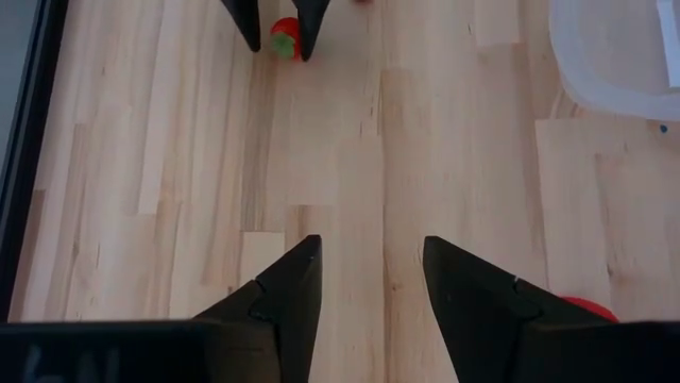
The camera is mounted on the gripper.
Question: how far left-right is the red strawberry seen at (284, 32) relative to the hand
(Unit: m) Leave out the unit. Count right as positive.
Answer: -0.068

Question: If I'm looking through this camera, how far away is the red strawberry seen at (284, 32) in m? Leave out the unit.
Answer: 0.332

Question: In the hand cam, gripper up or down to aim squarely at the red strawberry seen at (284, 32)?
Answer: up

